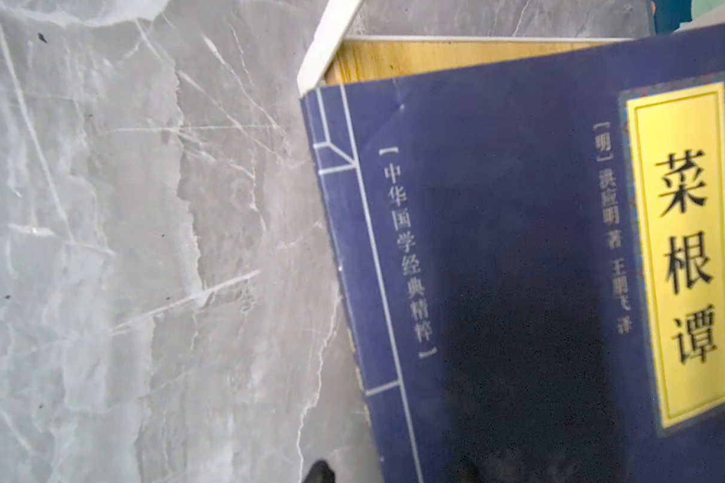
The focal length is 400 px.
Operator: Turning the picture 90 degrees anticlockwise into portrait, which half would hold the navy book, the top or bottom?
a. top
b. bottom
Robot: a
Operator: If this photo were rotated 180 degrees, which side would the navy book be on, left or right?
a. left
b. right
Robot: a
